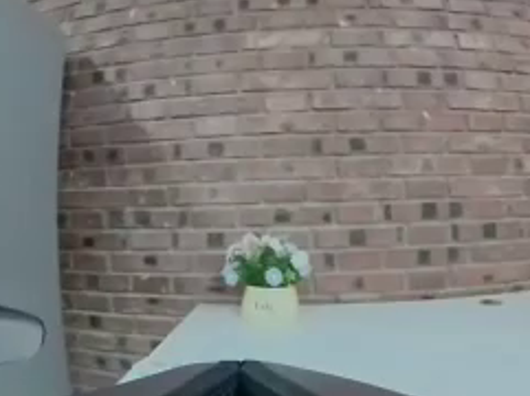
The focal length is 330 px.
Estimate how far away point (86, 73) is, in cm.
87.0
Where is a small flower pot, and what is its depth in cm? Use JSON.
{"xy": [271, 309], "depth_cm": 67.4}
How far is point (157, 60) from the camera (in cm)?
85.4
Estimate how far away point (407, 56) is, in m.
0.802
